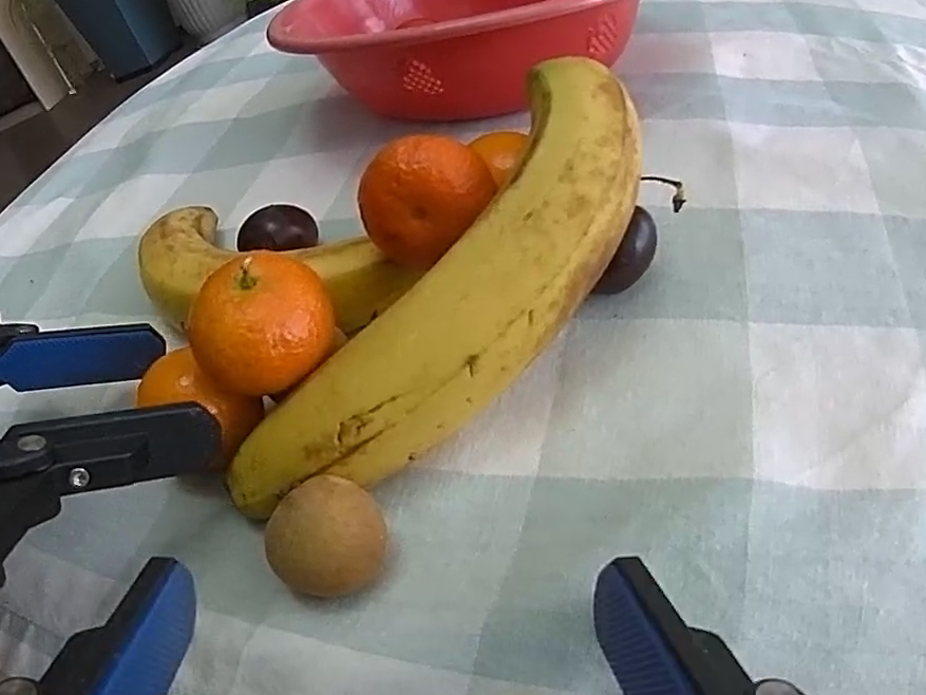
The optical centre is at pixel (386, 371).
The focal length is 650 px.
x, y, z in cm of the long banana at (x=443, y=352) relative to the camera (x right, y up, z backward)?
(1.2, 1.0, -14.4)
